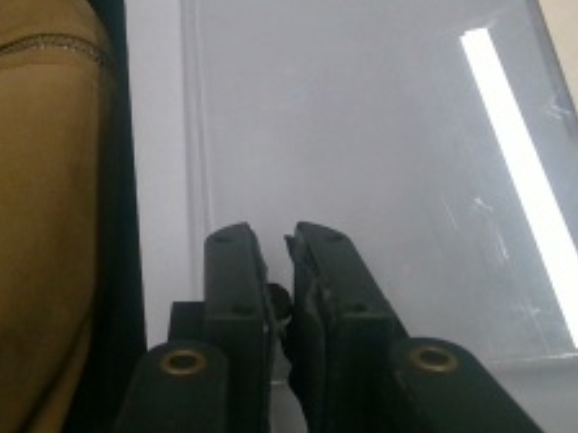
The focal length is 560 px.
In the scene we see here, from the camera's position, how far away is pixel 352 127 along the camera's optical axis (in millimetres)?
141

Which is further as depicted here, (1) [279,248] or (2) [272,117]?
(2) [272,117]

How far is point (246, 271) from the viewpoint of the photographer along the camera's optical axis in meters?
0.086

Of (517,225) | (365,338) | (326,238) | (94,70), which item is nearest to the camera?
(365,338)

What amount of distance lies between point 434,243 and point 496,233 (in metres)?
0.021

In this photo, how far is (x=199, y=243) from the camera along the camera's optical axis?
0.414 ft

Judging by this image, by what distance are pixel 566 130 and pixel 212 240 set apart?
91 millimetres

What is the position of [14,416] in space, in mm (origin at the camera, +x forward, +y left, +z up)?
(159, 83, -61)

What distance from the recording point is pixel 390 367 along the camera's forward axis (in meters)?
0.070

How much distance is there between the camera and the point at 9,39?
19.9cm

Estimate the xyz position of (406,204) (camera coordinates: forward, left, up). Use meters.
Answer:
(0.120, -0.024, 0.002)

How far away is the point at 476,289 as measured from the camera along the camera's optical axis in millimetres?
105

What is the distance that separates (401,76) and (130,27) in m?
0.076

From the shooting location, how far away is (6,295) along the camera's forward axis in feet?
0.511

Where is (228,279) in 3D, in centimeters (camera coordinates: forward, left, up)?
(8.4, 0.9, -1.0)

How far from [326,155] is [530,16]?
67mm

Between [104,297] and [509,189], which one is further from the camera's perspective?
[104,297]

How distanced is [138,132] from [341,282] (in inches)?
3.22

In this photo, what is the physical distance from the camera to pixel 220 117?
5.67 inches

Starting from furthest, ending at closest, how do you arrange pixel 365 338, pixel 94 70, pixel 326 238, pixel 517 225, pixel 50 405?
pixel 94 70
pixel 50 405
pixel 517 225
pixel 326 238
pixel 365 338

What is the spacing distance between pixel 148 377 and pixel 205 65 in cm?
10.4

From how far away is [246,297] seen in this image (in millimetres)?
80

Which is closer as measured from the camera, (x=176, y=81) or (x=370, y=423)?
(x=370, y=423)
